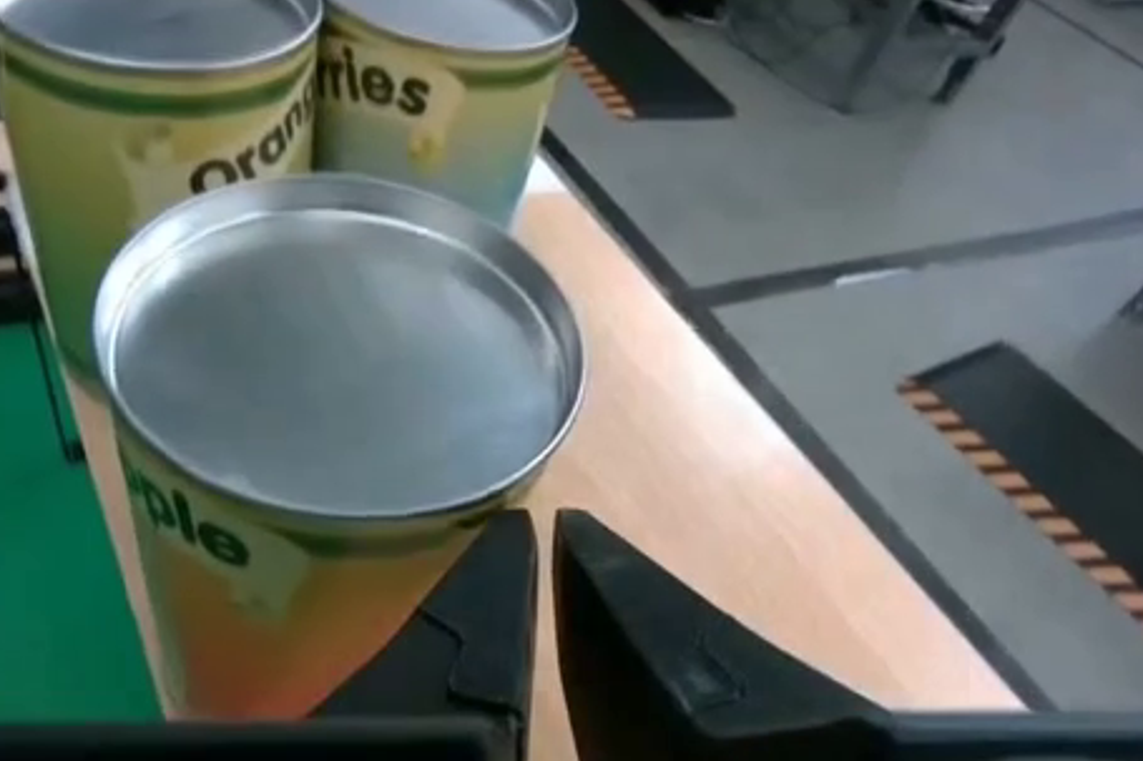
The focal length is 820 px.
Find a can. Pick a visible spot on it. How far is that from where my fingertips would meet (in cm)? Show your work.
Where the fingertips would meet: pixel (558, 551), depth ≈ 10.9 cm
Can: pixel (149, 56), depth ≈ 14.5 cm
Ahead = object depth - fingertip depth = 14.5 - 10.9 = 3.6 cm
Right of the fingertips ≈ -6.9 cm
Down from the fingertips ≈ -8.2 cm
Distance = √(ahead² + right² + down²) = √(3.6² + (-6.9)² + (-8.2)²) = 11.3 cm
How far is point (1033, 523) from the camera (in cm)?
164.7
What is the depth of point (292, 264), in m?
0.131
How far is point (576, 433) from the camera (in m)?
0.239
